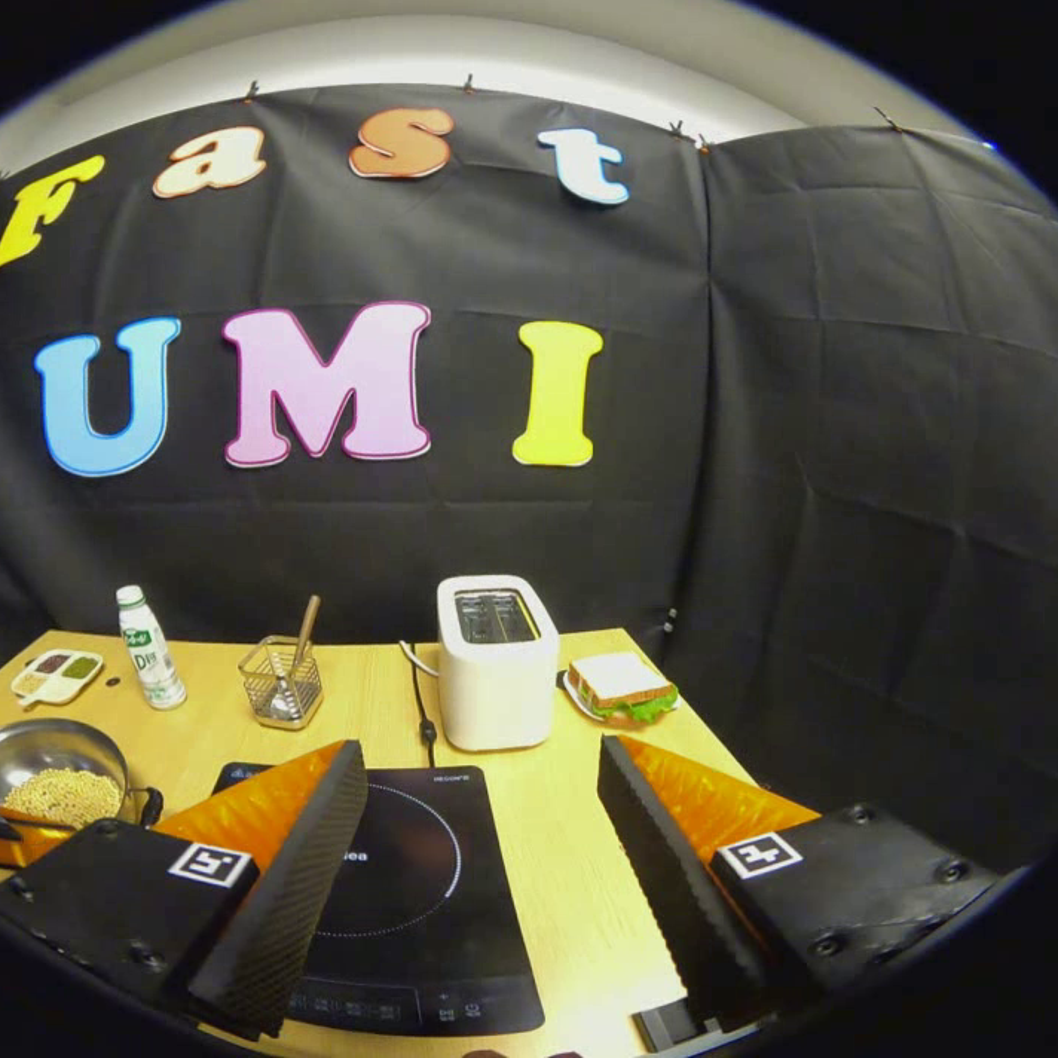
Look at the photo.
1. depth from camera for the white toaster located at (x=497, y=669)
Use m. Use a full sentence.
The camera sees the white toaster located at (x=497, y=669) at a depth of 0.472 meters.
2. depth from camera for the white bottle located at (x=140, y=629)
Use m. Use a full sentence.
The camera sees the white bottle located at (x=140, y=629) at a depth of 0.519 meters.
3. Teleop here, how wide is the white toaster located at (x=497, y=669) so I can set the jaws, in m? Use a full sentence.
From the image, the width of the white toaster located at (x=497, y=669) is estimated at 0.124 meters.
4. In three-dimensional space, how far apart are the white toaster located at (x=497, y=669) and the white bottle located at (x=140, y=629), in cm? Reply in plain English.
Straight-line distance, the white toaster located at (x=497, y=669) to the white bottle located at (x=140, y=629): 47.9 centimeters.
